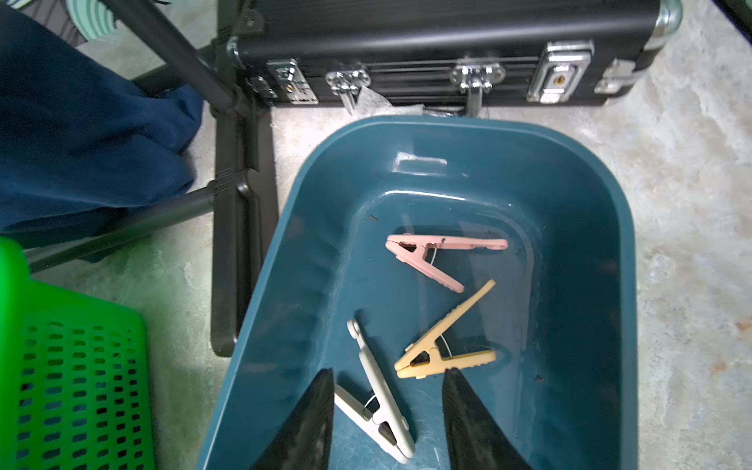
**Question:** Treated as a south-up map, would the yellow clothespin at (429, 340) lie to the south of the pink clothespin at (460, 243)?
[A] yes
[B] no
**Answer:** B

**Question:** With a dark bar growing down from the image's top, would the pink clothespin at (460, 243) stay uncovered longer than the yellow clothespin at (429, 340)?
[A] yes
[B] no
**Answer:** B

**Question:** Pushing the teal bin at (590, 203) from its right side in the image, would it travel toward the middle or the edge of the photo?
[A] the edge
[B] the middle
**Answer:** B

